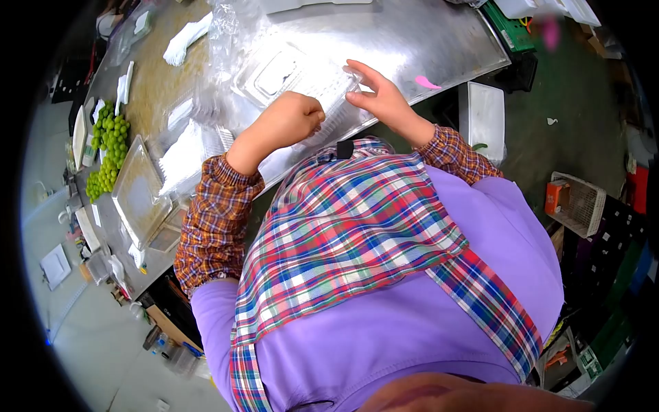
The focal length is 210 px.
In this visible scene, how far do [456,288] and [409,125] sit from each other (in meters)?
0.246

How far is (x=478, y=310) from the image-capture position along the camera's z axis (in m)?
0.119

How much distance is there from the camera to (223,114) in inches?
16.87

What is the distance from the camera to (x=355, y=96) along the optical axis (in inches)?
11.43

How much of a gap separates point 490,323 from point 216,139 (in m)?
0.522

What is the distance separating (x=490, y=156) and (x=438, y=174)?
0.937 m

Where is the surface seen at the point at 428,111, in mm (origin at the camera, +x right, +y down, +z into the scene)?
(506, -565, 1051)

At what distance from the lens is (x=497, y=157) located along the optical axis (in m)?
0.848

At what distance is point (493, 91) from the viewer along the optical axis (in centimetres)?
73.9

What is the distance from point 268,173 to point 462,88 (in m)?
1.016

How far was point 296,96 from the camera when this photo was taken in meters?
0.244

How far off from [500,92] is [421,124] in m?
0.949

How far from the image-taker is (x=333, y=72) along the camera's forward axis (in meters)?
0.331

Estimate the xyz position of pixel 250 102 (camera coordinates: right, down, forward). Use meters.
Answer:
(-0.210, -0.246, 0.413)

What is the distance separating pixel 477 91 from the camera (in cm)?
77.1

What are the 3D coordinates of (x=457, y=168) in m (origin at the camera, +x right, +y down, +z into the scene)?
(0.188, -0.066, 0.298)

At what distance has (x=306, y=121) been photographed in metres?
0.258
